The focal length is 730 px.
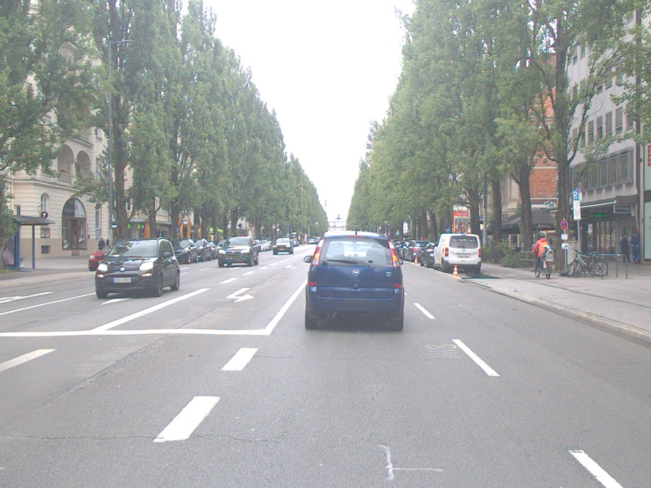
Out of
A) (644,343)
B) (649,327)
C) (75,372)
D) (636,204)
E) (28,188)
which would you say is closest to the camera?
(75,372)

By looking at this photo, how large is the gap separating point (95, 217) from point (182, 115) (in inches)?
530

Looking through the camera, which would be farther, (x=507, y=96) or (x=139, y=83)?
(x=139, y=83)

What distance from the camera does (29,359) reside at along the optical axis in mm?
9335

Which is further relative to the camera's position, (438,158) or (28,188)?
(438,158)

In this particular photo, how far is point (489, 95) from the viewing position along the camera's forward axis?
40.2 metres

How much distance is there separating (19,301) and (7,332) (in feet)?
25.8

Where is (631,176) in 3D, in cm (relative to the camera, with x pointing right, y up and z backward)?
(1837, 386, -4288)

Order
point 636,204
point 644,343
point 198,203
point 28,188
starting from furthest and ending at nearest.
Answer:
point 198,203
point 28,188
point 636,204
point 644,343

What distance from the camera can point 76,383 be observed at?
306 inches

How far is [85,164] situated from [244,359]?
60.0 metres

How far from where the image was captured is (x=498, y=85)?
4145 centimetres

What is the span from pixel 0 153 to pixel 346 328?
2705 cm

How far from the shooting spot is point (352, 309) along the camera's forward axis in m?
11.3

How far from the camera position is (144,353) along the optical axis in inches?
379

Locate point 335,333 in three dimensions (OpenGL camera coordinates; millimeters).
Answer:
(170, -1391, -11867)

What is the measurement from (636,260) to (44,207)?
4187 cm

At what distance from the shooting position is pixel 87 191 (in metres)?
53.3

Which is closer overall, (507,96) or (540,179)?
(507,96)

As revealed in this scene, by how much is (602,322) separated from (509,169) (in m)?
20.6

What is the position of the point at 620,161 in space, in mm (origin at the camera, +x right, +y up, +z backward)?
(18227, 4854, -44191)

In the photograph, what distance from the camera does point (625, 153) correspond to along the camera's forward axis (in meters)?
43.2

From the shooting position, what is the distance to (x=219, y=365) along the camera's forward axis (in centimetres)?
883
